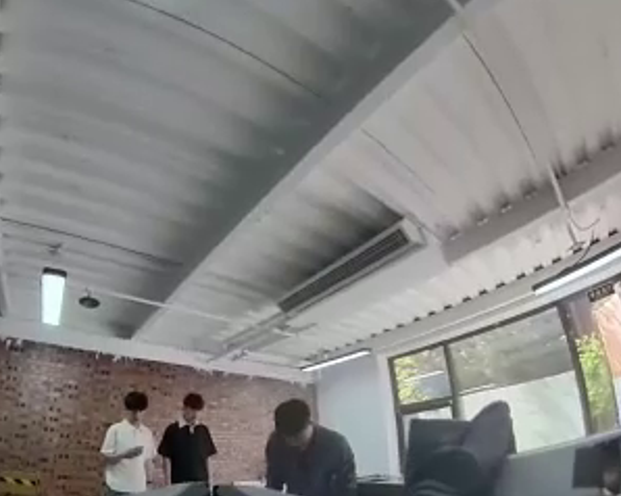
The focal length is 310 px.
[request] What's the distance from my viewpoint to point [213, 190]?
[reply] It's about 254.4 cm away.
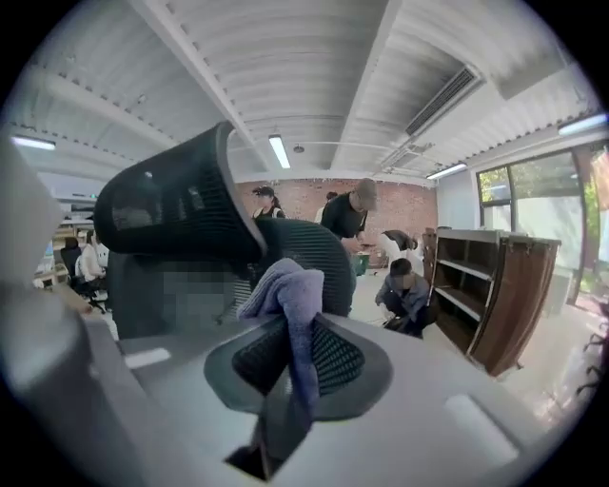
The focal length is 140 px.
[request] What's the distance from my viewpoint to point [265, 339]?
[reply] It's about 7.0 cm away.
